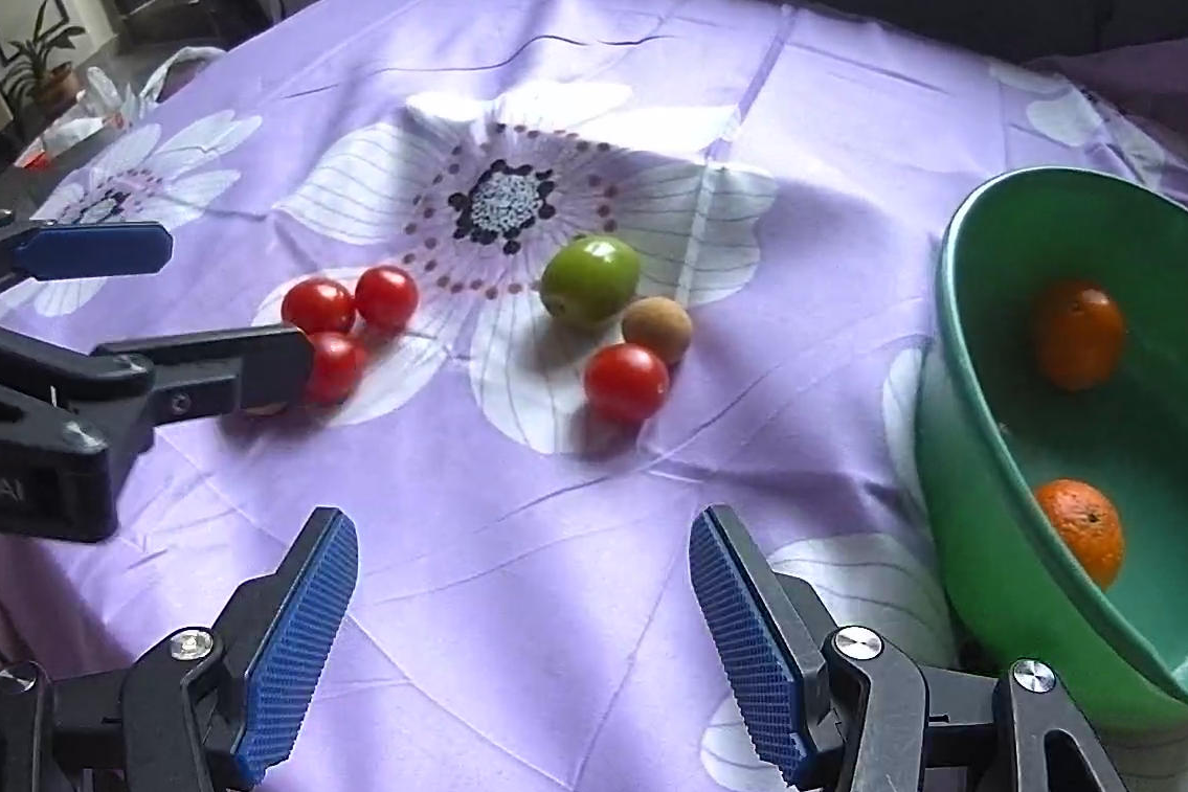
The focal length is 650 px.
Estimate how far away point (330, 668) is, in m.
0.16
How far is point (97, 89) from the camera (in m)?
0.78
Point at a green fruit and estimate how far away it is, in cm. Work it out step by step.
Position in the image: (586, 286)
Endpoints: (576, 326), (602, 235)
Size in the image = sqrt((602 - 576)^2 + (326 - 235)^2) = 95 px
Real size ≈ 3.6 cm
Depth = focal length * real size / size in the image = 650 * 3.6 / 95 = 24.6 cm
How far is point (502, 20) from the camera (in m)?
0.47
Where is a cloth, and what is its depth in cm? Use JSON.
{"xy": [522, 791], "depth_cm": 12.9}
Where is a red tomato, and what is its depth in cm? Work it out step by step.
Position in the image: (627, 380)
Endpoints: (585, 371), (667, 394)
Size in the image = sqrt((667 - 585)^2 + (394 - 371)^2) = 85 px
Real size ≈ 2.8 cm
Depth = focal length * real size / size in the image = 650 * 2.8 / 85 = 21.4 cm
